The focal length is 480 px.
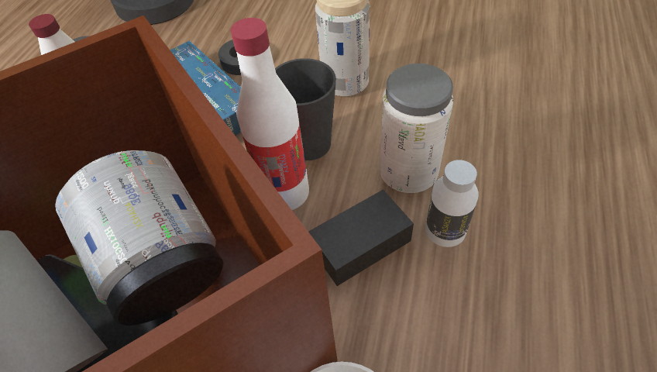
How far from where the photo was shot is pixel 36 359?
272 millimetres

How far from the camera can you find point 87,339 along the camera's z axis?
30.1 cm

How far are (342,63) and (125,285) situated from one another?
0.424 meters

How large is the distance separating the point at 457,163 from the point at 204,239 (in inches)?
10.11

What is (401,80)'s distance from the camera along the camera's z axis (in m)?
0.480

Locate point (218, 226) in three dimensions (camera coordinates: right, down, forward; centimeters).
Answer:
(-12.8, 4.7, 55.6)

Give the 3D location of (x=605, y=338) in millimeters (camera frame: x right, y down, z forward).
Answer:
(265, 145, 457)

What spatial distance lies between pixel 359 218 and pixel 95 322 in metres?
0.265

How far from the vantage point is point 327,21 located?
22.85 inches

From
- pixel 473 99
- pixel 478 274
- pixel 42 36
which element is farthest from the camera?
pixel 473 99

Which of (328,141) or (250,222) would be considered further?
(328,141)

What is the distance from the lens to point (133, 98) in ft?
1.565

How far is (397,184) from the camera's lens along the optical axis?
0.557 meters

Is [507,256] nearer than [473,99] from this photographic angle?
Yes

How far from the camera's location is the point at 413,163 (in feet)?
1.710

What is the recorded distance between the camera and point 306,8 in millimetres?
814

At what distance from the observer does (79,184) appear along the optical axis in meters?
0.313

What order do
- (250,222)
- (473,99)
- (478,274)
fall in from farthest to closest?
(473,99) → (478,274) → (250,222)

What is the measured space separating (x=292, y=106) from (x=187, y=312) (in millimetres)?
252

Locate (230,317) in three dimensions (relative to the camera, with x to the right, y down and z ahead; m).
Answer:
(-0.056, 0.075, 0.274)

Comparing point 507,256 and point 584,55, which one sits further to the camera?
point 584,55

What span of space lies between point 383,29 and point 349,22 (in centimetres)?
20.8

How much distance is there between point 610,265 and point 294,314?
36.6cm
